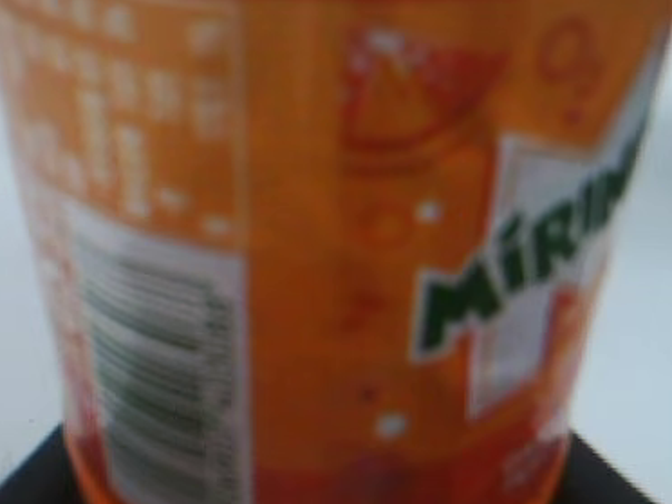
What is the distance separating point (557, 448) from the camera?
4.24 inches

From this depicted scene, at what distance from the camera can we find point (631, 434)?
241 millimetres

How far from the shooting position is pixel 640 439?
24.0cm

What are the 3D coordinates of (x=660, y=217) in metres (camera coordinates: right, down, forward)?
(0.115, -0.012, 0.324)

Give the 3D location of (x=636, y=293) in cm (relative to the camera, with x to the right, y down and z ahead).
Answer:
(9.5, 1.3, 28.9)

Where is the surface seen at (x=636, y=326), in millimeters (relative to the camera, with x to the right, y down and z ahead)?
(90, 22, 276)

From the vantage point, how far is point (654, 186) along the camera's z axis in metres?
0.34

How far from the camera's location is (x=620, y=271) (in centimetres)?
29.6

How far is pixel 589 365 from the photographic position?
26.1 centimetres

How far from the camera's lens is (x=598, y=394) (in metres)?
0.25

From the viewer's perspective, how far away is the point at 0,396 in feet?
0.80

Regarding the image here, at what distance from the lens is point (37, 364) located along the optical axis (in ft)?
0.84
